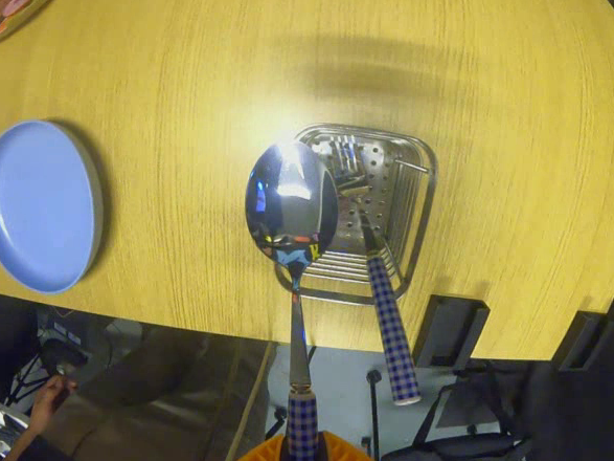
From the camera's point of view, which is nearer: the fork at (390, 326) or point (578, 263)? the fork at (390, 326)
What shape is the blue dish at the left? Oval
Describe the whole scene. A wooden table is seen from above, with a perforated metal rack or basket and a blue dish on it. A fork rests on the metal piece and a shiny spoon is held over it. Beyond the table's edge are the floor, some dark furniture or gear, and part of a person's hand.
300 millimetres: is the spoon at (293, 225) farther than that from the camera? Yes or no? no
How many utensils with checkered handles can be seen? There are two utensils with checkered handles.
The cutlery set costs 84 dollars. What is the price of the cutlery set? 84 dollars
